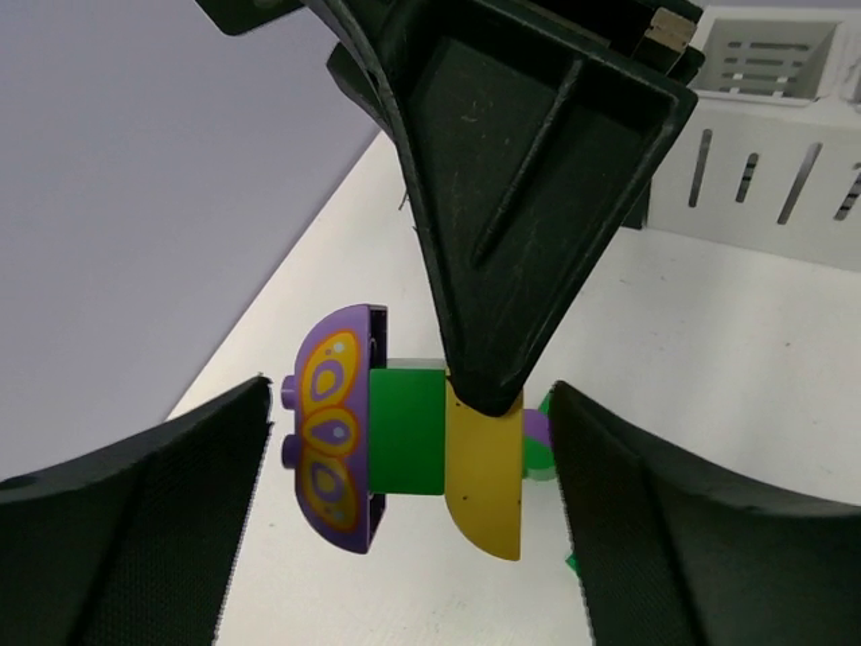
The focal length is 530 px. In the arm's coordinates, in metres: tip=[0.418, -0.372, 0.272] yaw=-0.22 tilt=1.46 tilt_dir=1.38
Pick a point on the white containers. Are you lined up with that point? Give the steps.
White containers: pixel (768, 162)
Spot straight below the gripper: (407, 388)
Error right in the image ≈ 0.191 m
Error up in the image ≈ 0.214 m
Image right, in the arm's axes = (cos(yaw), sin(yaw)) = (cos(-0.22), sin(-0.22)) = (0.976, -0.218)
Image up, in the arm's axes = (-sin(yaw), cos(yaw)) = (0.218, 0.976)
Move = error right × image right + error up × image up = 0.191 × (0.976, -0.218) + 0.214 × (0.218, 0.976) = (0.233, 0.167) m
Target = tip + move = (0.418, -0.372) + (0.233, 0.167) = (0.651, -0.205) m
Distance to move = √(0.233² + 0.167²) = 0.287 m
Lined up (within 0.02 m)? 0.287 ≥ 0.02, so no
